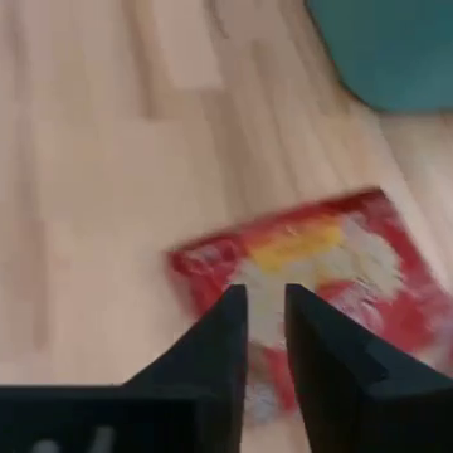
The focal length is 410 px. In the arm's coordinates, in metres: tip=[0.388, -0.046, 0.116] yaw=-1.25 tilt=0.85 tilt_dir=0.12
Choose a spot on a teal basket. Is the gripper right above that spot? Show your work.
Teal basket: at (428, 54)
Where the gripper would land: (199, 364)
Error right in the picture ≈ 0.134 m
Error up in the picture ≈ 0.190 m
Picture right, in the arm's axes = (cos(yaw), sin(yaw)) = (cos(-1.25), sin(-1.25)) = (0.315, -0.949)
Picture up, in the arm's axes = (-sin(yaw), cos(yaw)) = (0.949, 0.315)
Move = error right × picture right + error up × picture up = 0.134 × (0.315, -0.949) + 0.190 × (0.949, 0.315) = (0.223, -0.067) m
New position = tip + move = (0.388, -0.046) + (0.223, -0.067) = (0.611, -0.113) m
Length of the move = √(0.223² + (-0.067)²) = 0.233 m
Lined up (within 0.02 m)? 0.233 ≥ 0.02, so no
